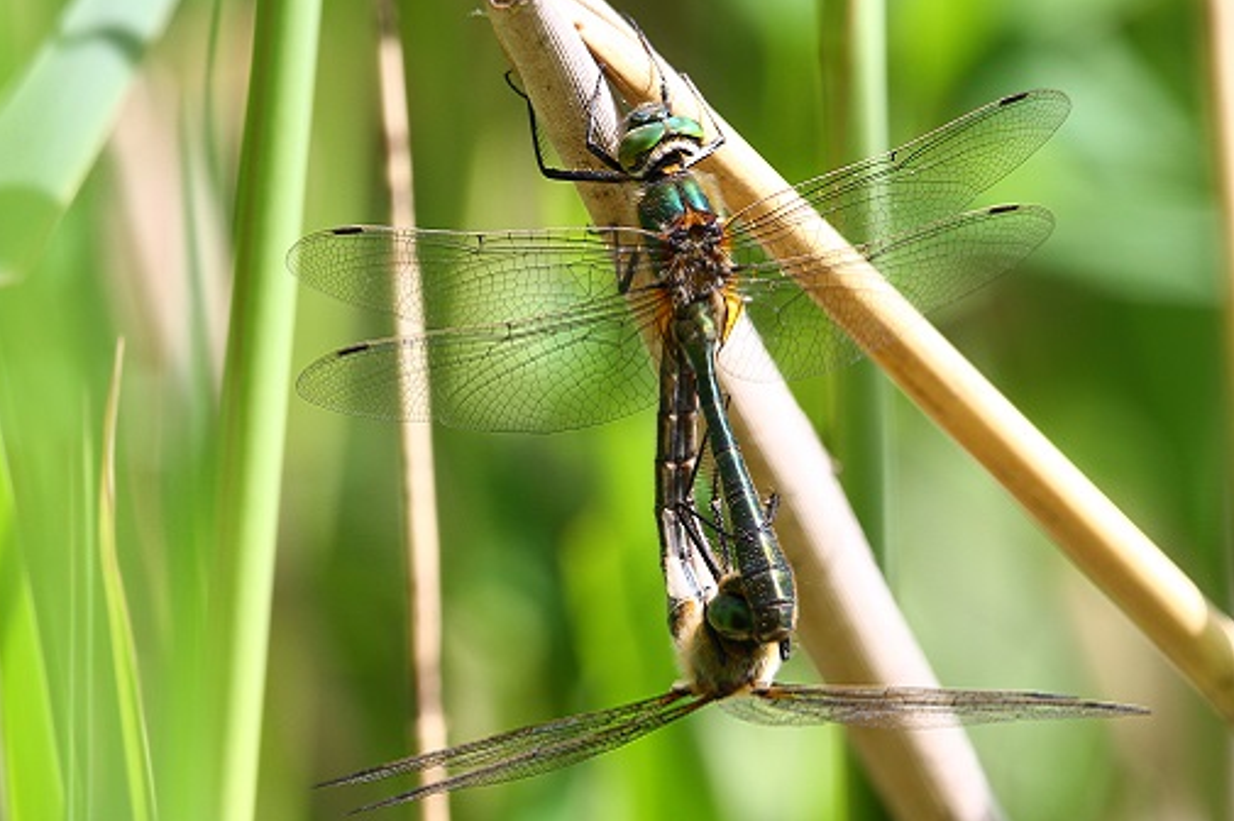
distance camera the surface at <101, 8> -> Estimated at 0.212 m.
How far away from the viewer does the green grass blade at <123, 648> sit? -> The depth is 0.220 m.
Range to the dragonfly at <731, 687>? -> 0.251 m or so.
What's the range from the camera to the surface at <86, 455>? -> About 0.216 m.
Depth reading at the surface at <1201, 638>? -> Around 0.232 m.
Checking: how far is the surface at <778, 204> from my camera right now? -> About 0.244 m from the camera.
